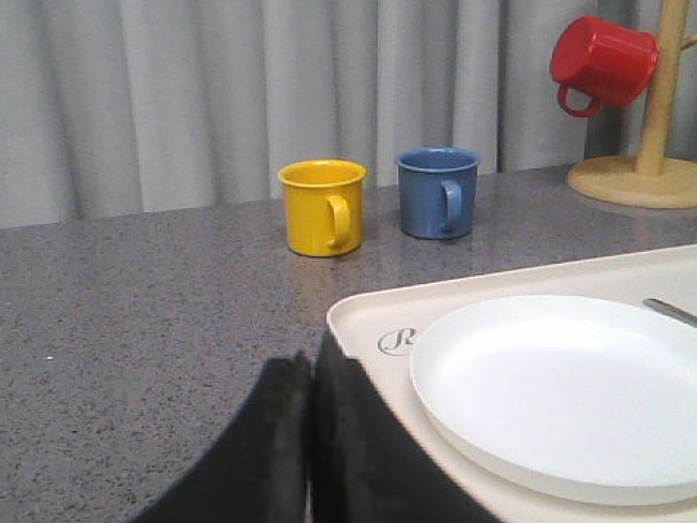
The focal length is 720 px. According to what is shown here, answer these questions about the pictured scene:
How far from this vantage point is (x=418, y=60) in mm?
784

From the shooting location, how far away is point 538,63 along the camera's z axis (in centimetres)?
83.4

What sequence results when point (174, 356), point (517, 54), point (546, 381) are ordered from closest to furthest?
1. point (546, 381)
2. point (174, 356)
3. point (517, 54)

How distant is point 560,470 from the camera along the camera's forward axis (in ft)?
1.19

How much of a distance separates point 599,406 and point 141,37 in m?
0.53

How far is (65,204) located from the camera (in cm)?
73.8

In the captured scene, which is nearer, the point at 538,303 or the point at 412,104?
the point at 538,303

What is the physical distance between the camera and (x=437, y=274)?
594mm

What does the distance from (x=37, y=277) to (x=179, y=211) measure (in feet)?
0.63

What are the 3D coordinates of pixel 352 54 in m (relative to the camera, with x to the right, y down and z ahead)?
(0.004, -0.226, 0.782)

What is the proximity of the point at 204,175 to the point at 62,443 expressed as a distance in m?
0.42

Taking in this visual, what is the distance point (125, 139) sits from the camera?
2.437 ft

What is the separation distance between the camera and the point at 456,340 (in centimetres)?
47.0

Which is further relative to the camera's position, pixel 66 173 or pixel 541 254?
pixel 66 173

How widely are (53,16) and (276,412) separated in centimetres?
69.7

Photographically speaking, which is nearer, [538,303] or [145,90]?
[538,303]

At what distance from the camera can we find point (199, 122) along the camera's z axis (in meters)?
0.74

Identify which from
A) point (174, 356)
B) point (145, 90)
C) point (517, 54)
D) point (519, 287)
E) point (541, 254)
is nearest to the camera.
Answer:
point (174, 356)

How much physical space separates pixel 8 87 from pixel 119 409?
409mm

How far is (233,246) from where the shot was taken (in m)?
0.67

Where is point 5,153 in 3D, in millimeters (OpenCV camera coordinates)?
(-341, -108, 701)

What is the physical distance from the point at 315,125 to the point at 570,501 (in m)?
0.53

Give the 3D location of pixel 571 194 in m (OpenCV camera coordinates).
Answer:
(0.238, -0.072, 0.780)
